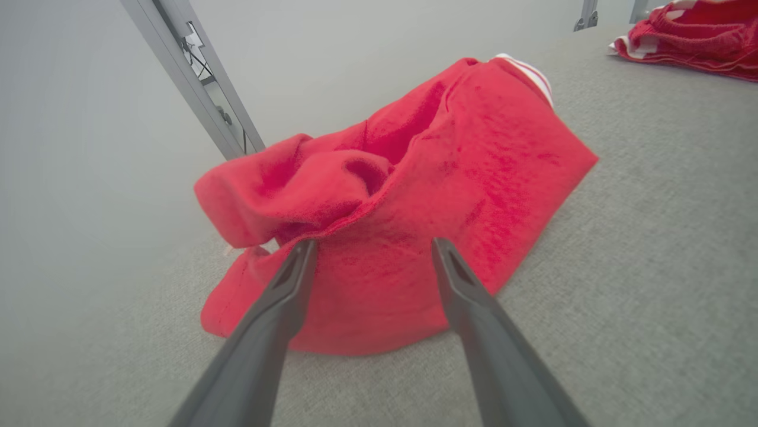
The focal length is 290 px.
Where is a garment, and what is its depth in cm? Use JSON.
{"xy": [459, 168], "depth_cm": 13.4}
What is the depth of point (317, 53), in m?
0.505
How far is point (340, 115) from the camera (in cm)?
58.8
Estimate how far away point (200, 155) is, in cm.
47.9
